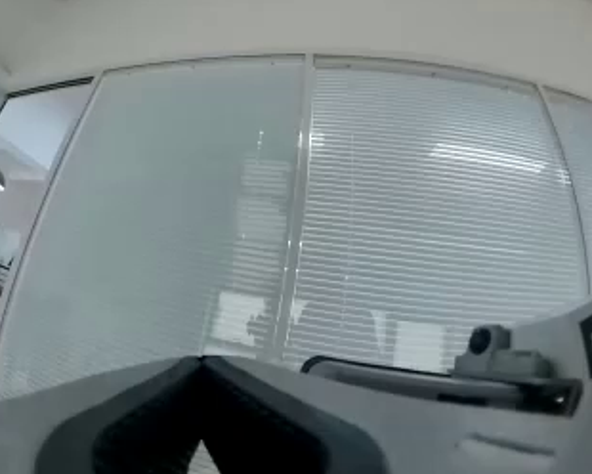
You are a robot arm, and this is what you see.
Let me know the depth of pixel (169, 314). The depth is 838 mm.
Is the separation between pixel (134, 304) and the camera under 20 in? No.
